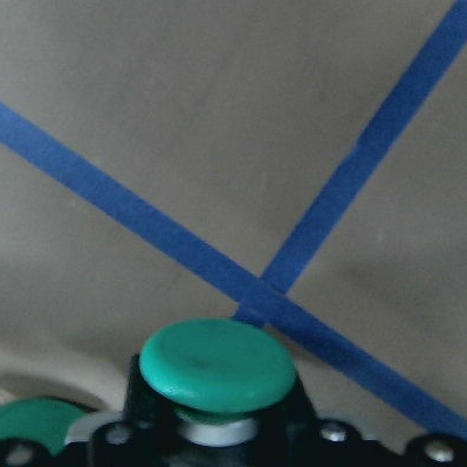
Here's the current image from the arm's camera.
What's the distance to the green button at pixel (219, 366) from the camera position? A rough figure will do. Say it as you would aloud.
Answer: fourteen centimetres
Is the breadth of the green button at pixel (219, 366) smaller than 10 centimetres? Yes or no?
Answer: yes
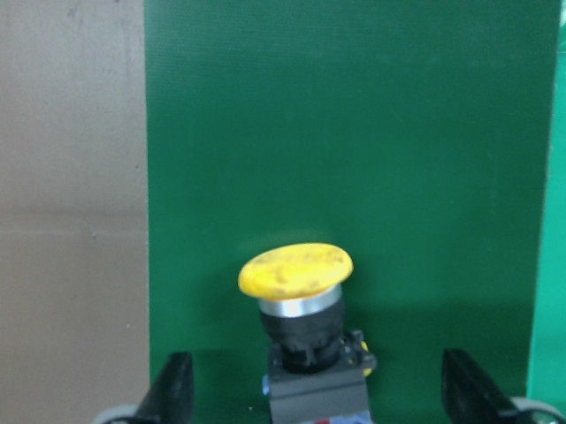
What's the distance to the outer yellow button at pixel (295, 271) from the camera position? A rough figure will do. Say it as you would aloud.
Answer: fourteen centimetres
